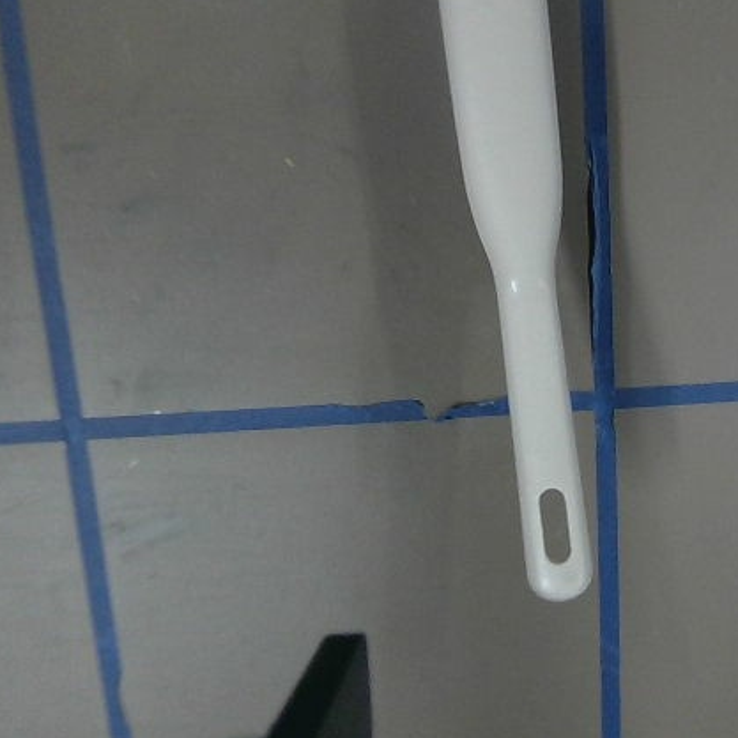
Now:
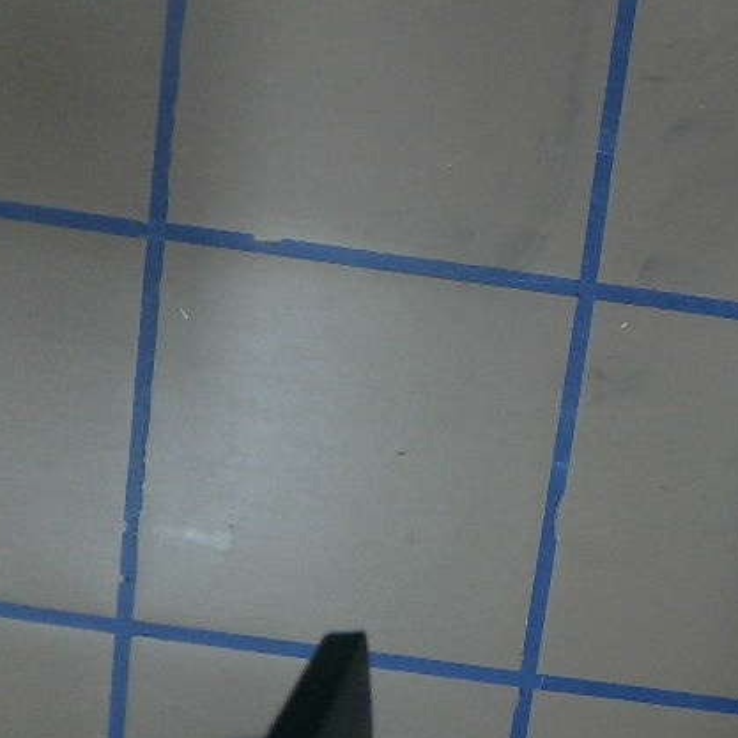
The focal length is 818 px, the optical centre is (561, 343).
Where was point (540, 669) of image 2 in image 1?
out of view
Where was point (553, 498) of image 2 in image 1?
[108, 680]
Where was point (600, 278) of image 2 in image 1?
[87, 412]
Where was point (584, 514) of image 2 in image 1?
[154, 690]
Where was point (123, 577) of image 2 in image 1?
out of view
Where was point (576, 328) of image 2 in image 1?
[73, 478]
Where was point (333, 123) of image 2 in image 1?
out of view
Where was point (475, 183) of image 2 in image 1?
out of view
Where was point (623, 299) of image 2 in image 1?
[124, 432]
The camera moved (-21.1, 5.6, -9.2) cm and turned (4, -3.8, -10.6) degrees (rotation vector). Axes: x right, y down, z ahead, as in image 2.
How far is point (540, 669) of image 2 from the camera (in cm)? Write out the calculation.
Same point in image 1: out of view, so can't triangulate
Depth by eye ≈ 49.4 cm
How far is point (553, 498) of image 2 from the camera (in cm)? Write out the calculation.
Same point in image 1: (108, 680)
Lens distortion: small
Corrected for the turn = (108, 680) rotated by (-4, 3.8, 10.6) degrees = (107, 650)
Disparity in x = 107 - 553 = -446 px
Pixels from centre = 107 - 561 = -454 px
Depth = (focal length * move right - pixels from centre * move ahead) / disparity = (818 * (-21.1) - (-454) * (-9.2)) / (-446) = (-17259.8 - 4176.8) / (-446) = -21436.6 / (-446) = 48.1 cm
